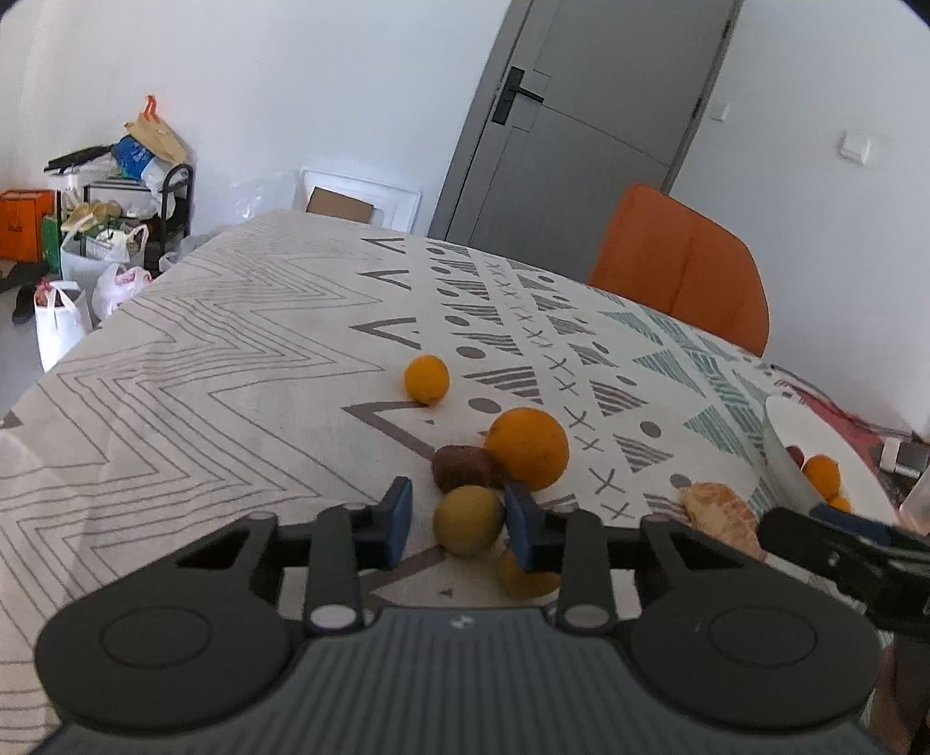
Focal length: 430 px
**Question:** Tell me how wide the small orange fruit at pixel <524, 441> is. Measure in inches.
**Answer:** Approximately 1.5 in.

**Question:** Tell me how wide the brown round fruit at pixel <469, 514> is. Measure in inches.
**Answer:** Approximately 1.0 in.

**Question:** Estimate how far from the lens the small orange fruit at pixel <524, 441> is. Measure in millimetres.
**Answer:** Approximately 179 mm.

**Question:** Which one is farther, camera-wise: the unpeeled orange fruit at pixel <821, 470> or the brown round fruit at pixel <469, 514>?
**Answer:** The unpeeled orange fruit.

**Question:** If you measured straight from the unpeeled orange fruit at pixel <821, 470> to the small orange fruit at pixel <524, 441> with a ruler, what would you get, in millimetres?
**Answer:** Approximately 295 mm.

